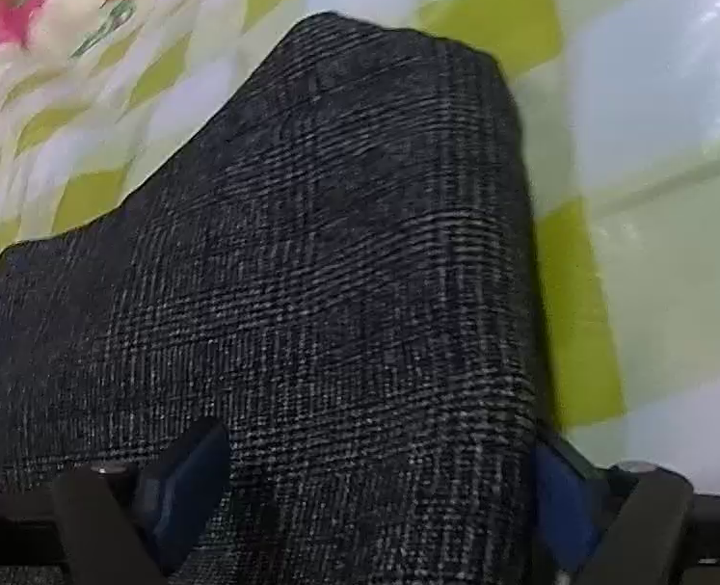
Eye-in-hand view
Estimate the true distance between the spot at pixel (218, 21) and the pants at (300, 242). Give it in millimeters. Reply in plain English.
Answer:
The spot at pixel (218, 21) and the pants at (300, 242) are 245mm apart.
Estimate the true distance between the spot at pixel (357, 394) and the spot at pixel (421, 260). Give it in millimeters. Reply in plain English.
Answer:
The spot at pixel (357, 394) and the spot at pixel (421, 260) are 33mm apart.
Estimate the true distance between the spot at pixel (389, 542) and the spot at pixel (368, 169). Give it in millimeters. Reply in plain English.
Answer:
The spot at pixel (389, 542) and the spot at pixel (368, 169) are 97mm apart.
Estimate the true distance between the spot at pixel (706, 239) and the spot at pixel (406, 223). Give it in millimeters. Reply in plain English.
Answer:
The spot at pixel (706, 239) and the spot at pixel (406, 223) are 70mm apart.
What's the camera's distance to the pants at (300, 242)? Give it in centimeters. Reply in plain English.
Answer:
In camera coordinates, the pants at (300, 242) has a depth of 18.8cm.
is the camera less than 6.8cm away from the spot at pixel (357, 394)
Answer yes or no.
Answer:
No.
